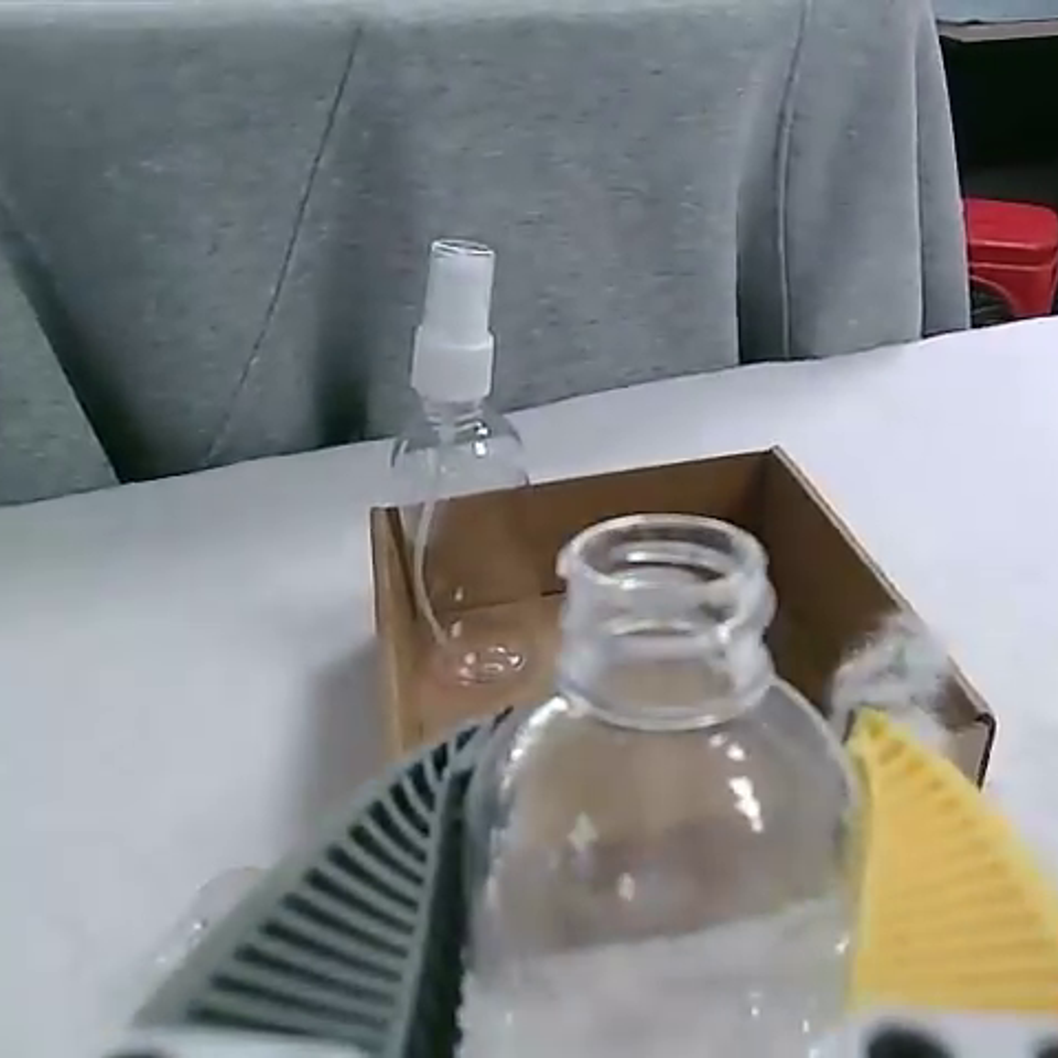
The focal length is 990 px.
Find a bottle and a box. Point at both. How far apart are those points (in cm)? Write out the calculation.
Bottle: pixel (664, 816), depth ≈ 9.6 cm
Box: pixel (836, 594), depth ≈ 34.6 cm
Offset across the image ≈ 6.9 cm
Depth offset = 34.6 - 9.6 = 25.0 cm
Straight-line distance = sqrt(offset across the image^2 + depth offset^2) = sqrt(6.9^2 + 25.0^2) = 25.9 cm
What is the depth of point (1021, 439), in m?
0.488
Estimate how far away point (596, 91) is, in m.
0.437
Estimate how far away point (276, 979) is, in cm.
7.9
